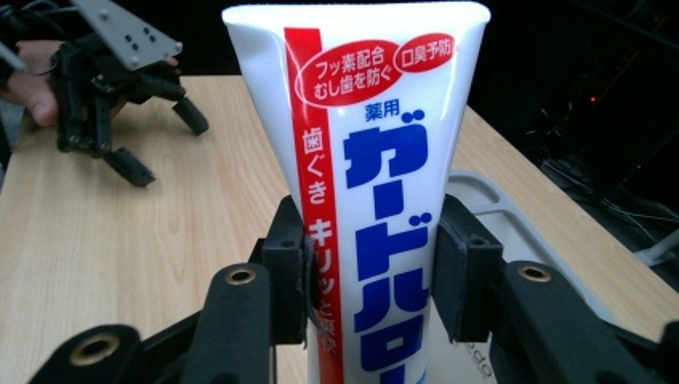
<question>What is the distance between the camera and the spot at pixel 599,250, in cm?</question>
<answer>about 39.2cm</answer>
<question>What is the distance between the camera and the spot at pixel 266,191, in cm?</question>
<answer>about 35.5cm</answer>
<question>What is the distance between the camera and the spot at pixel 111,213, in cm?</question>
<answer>about 30.0cm</answer>
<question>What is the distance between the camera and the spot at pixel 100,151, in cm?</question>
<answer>about 28.8cm</answer>
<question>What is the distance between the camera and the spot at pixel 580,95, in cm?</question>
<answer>about 155.2cm</answer>
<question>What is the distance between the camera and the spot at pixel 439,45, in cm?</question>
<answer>about 6.7cm</answer>
